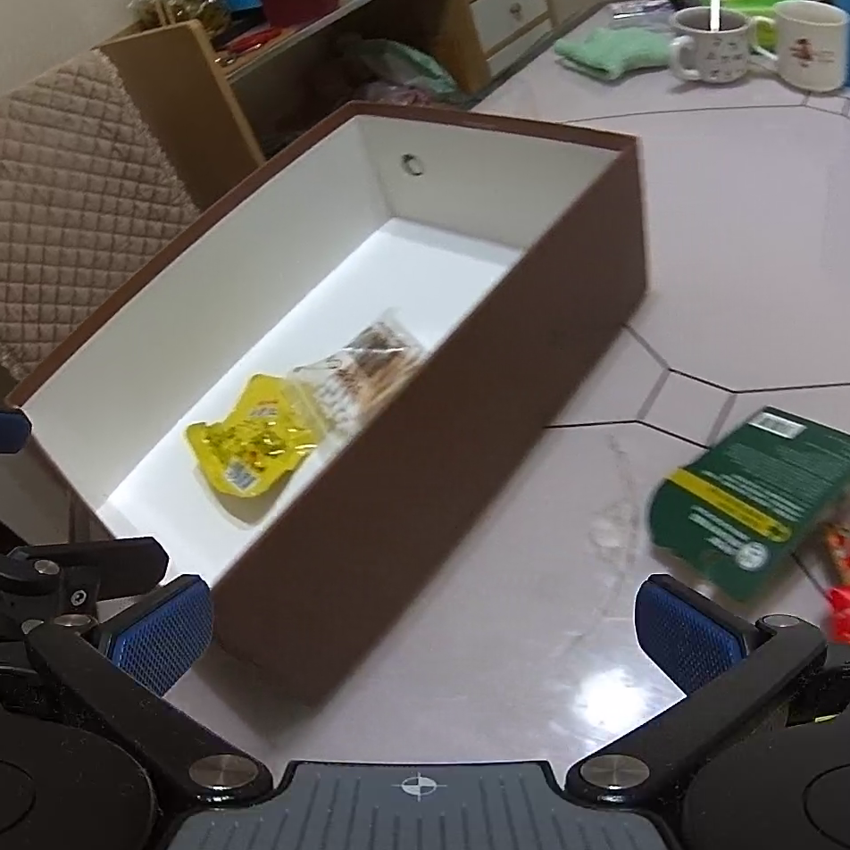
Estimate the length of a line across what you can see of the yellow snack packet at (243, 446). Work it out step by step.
True span ≈ 7.5 cm
Edge pixels: (204, 476), (294, 407)
Span in pixels = √((294 - 204)² + (476 - 407)²) = 113 px
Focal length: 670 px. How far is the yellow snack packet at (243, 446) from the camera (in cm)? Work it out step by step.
Distance from the camera = focal length × true span / span in pixels = 670 × 7.5 / 113 = 44.5 cm
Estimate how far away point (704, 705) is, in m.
0.066
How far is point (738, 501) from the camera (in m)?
0.291
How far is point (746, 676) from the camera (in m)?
0.071
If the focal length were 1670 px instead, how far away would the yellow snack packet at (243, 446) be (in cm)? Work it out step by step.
Distance from the camera = focal length × true span / span in pixels = 1670 × 7.5 / 113 = 110.8 cm
